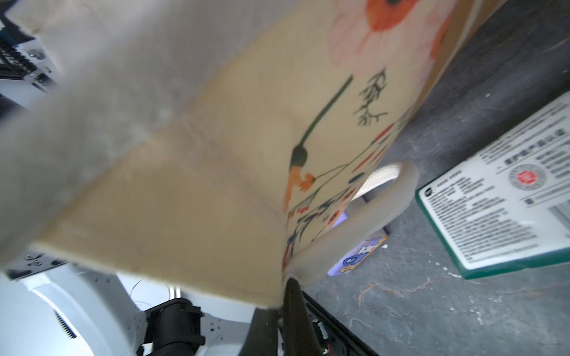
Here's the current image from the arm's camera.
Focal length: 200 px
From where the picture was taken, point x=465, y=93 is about 8.6 in away.
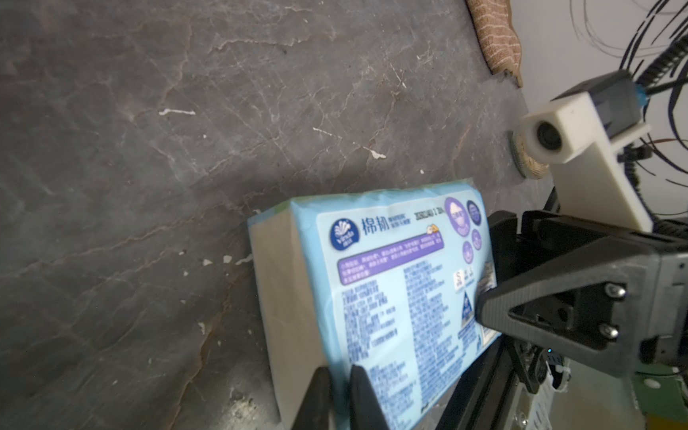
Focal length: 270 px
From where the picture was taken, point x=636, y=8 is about 15.5 in away.
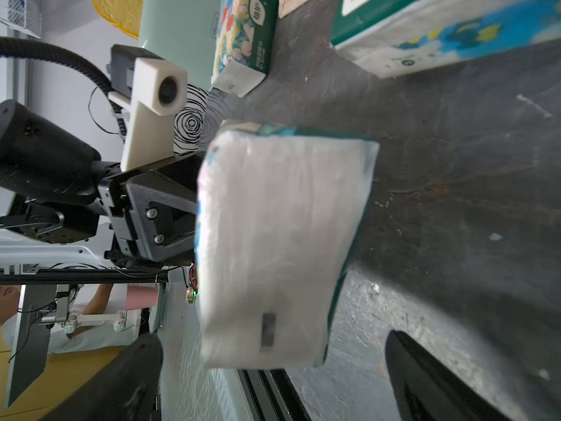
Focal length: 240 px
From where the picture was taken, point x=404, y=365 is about 3.3 in away.
